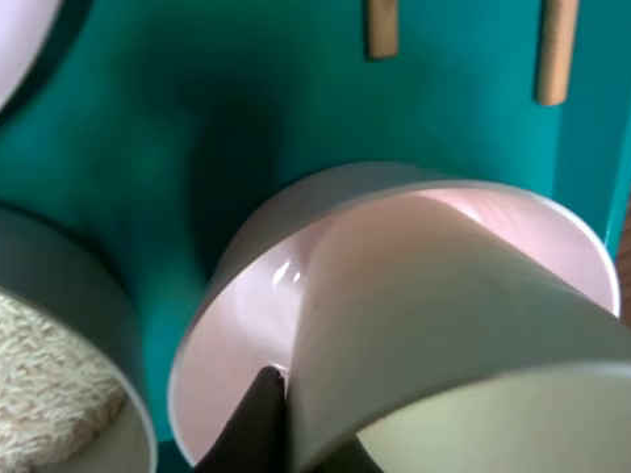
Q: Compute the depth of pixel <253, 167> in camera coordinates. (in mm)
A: 125
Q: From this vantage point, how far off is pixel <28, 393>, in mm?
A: 133
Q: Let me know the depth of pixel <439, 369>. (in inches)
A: 2.5
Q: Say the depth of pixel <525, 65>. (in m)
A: 0.125
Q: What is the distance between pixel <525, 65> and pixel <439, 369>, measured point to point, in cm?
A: 10.2
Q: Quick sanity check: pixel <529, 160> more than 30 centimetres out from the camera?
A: No.
